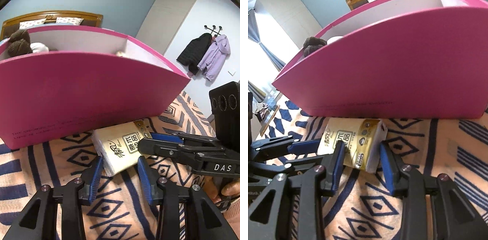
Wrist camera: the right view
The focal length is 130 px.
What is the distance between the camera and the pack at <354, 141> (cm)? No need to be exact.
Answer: approximately 12 cm
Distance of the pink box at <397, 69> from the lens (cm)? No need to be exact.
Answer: approximately 8 cm
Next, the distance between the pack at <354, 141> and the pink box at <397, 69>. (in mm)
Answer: approximately 76 mm
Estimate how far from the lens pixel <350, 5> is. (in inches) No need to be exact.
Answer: approximately 59 in
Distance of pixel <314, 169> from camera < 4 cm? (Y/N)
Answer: N
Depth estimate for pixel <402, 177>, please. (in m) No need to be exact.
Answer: approximately 0.08 m
